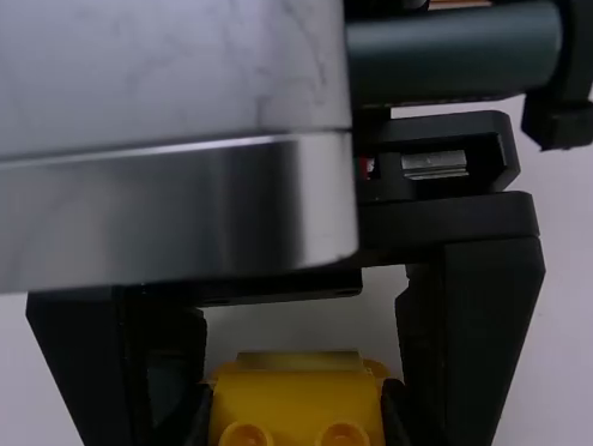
How big is the depth gap between the point at (545, 242) and the point at (584, 367)? I need it in centimetres. Just the number.
Answer:
3.6
How far from the point at (567, 393) is the point at (584, 367)? I need it in centimetres. Just the number.
Answer:
1.2
How far into the scene is the point at (242, 344), counting from the camera? I need it in centimetres. Just the number.
Answer:
15.8
What's the depth to the point at (383, 224)? I need it in centimetres. Just the number.
Answer:
9.3
Could you estimate how far the point at (567, 393) is from the camera? I need it in centimetres. Just the number.
Answer:
13.8
Which is nearer to the camera, would you say: the point at (582, 212) or the point at (296, 362)?
Answer:
point at (296, 362)
